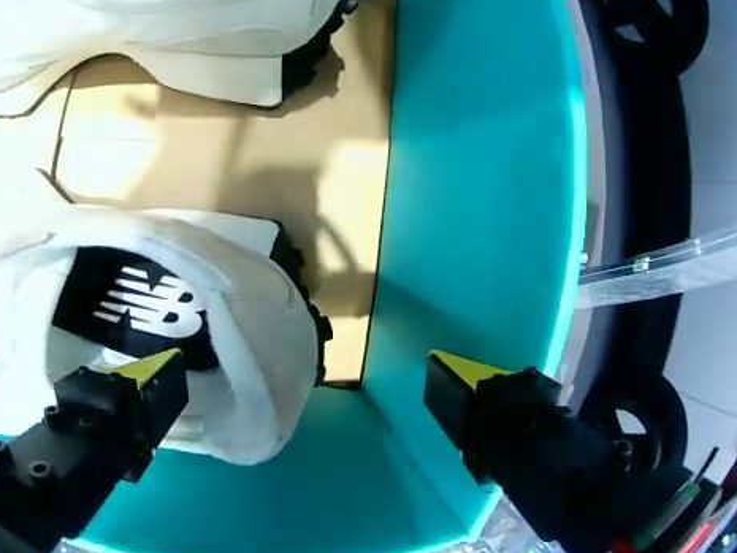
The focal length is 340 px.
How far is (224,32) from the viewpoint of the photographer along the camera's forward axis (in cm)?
9.8

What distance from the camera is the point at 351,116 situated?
7.33 inches

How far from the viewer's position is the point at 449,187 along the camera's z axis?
137 millimetres

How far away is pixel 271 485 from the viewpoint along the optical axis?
11.2cm

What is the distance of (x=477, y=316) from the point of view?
116 millimetres

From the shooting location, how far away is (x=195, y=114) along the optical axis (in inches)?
6.12

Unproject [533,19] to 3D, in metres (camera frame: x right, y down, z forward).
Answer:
(0.062, -0.085, 0.080)

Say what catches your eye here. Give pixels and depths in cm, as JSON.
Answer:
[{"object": "shoebox", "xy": [492, 95], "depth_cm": 10.8}]

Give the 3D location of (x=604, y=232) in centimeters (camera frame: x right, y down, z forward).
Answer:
(27.2, -4.0, 31.2)

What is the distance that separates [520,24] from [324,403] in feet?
0.684

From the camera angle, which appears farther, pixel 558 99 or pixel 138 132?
pixel 138 132

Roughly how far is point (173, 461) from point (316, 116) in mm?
194

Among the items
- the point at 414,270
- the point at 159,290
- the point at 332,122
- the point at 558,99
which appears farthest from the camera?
the point at 332,122

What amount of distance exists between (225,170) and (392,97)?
0.373 feet

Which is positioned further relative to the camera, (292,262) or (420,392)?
(292,262)

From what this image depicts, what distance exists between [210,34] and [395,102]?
0.122 meters

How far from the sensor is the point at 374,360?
0.198m

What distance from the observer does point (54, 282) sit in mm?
73
